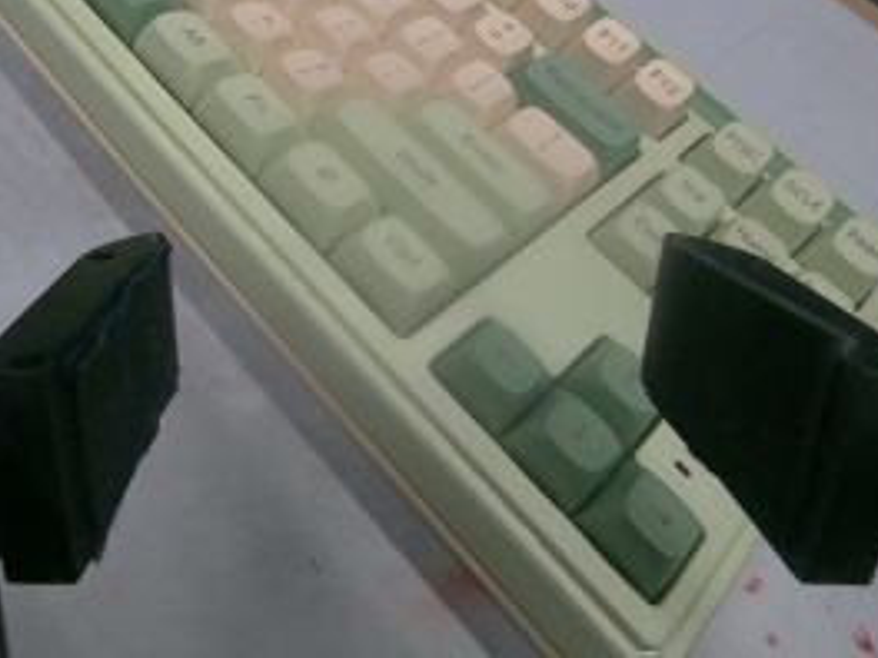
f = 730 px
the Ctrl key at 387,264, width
I'd put it at 0.022 metres.
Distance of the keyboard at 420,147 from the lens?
The camera is 0.165 metres from the keyboard at 420,147.
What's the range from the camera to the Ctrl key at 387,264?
Looks like 0.144 metres.
